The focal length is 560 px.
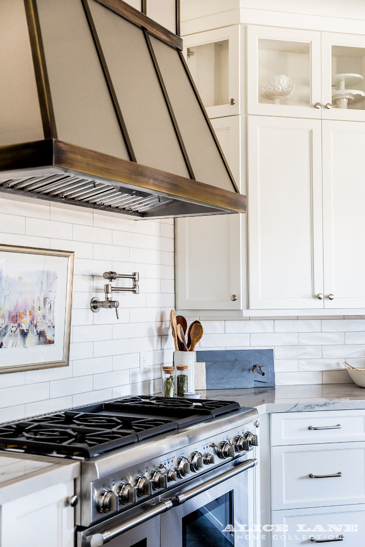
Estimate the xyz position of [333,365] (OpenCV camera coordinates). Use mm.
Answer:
(924, 564, 3453)

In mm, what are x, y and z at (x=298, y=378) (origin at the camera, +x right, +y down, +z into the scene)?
(703, 636, 3400)

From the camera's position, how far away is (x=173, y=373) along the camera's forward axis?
2.89 metres

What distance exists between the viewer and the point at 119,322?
275cm

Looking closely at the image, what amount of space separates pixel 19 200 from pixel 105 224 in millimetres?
569

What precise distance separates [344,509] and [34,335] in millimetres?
1708

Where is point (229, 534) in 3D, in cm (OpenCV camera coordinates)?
(19, 105, 228)

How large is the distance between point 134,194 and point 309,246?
48.0 inches

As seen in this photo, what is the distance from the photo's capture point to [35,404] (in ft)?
7.32

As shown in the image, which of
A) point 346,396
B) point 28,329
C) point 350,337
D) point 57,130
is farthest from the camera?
point 350,337

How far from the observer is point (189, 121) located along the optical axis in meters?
2.35

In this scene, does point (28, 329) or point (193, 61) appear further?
point (193, 61)

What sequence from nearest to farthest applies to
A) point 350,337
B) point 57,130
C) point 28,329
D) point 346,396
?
point 57,130 < point 28,329 < point 346,396 < point 350,337

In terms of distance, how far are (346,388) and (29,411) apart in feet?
6.11

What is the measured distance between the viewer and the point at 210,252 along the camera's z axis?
3096 millimetres

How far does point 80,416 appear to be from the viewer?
2.21m

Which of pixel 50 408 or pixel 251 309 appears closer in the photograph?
pixel 50 408

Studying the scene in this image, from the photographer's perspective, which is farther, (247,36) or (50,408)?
(247,36)

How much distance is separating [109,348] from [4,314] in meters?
0.72

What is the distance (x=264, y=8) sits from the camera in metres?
3.05

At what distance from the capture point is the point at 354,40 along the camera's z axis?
10.4 feet

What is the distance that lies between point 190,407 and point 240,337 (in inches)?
41.4

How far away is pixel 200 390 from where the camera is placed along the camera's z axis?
311 cm
